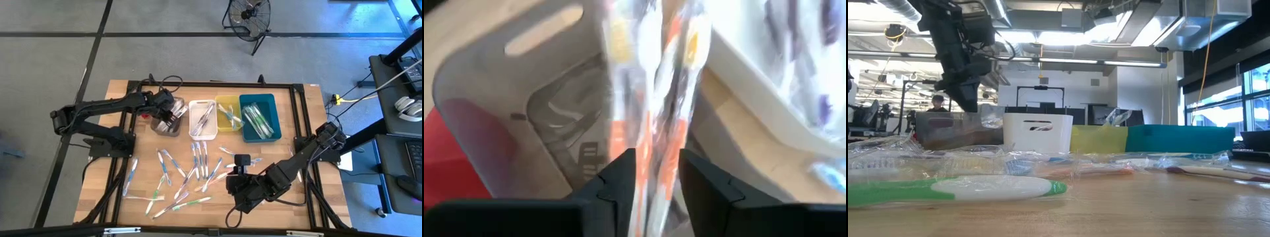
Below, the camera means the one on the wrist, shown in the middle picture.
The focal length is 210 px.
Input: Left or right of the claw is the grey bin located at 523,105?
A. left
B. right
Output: A
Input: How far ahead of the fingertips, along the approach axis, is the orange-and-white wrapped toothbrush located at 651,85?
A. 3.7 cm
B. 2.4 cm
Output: B
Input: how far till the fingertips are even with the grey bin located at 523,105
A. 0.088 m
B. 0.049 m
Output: A
